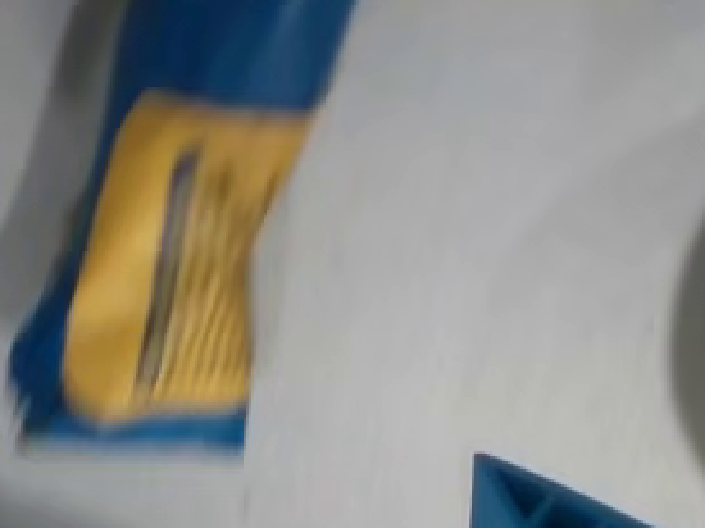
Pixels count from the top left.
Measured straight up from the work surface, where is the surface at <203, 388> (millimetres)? ~25 millimeters
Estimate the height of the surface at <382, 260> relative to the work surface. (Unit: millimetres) ~0 millimeters
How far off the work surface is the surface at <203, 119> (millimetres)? ~34 millimeters
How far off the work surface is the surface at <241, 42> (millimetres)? ~34 millimeters
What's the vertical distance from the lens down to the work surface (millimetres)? ~254 millimeters
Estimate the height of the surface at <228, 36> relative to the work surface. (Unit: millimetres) ~34 millimeters
